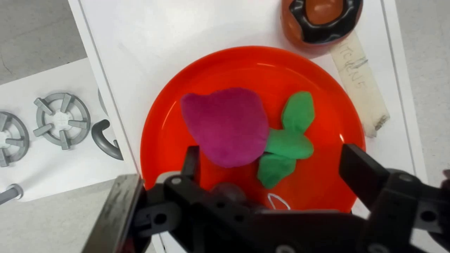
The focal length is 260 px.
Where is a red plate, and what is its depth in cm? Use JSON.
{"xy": [264, 69], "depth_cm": 21.6}
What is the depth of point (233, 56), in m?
0.209
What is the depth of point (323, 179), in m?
0.225
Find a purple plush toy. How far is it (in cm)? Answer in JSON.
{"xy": [224, 114], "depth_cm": 18.5}
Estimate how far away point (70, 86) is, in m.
0.614
